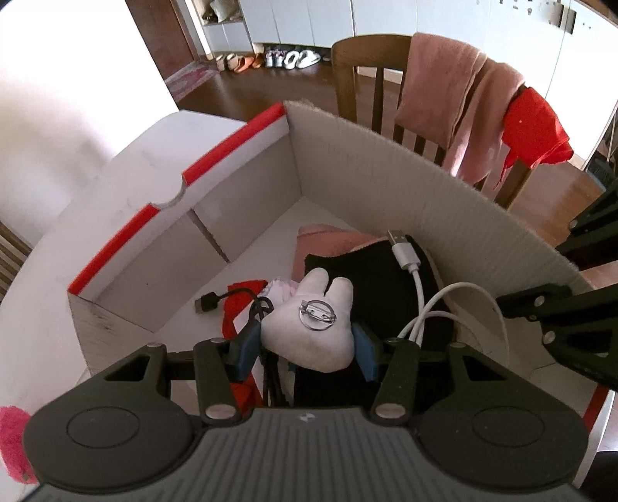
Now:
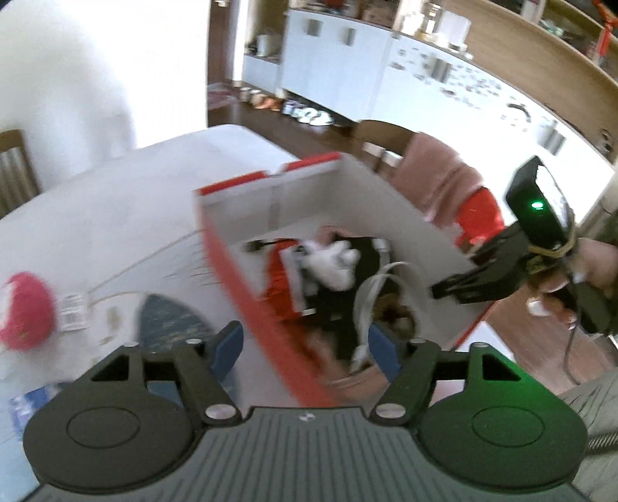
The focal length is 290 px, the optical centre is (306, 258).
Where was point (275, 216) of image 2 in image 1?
[218, 246]
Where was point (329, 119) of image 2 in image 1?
[315, 55]
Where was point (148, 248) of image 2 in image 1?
hidden
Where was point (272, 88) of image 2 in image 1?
[246, 46]
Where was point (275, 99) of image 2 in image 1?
[253, 56]
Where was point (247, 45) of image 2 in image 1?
[203, 16]
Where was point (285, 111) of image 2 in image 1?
[268, 64]
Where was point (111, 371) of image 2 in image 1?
on the gripper
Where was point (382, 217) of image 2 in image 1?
[394, 199]
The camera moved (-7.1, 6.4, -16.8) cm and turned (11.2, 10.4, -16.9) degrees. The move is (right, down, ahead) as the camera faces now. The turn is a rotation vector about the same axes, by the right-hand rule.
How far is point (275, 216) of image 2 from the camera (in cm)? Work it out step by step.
Same point in image 1: (218, 246)
Lens distortion: small
With the camera's turn undone = (218, 246) rotated by (-11.2, -10.4, 16.9) degrees = (156, 268)
Parallax in x = 156 - 275 = -119 px
Pixels from centre = 156 - 306 = -150 px
Depth = (focal length · move right - pixels from centre · move ahead) / parallax = (290 · (-7.1) - (-150) · (-16.8)) / (-119) = (-2059 - 2520) / (-119) = -4579 / (-119) = 38.5 cm
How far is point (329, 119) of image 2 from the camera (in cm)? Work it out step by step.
Same point in image 1: (315, 55)
Lens distortion: too large to triangulate
Depth by eye ≈ 222.4 cm
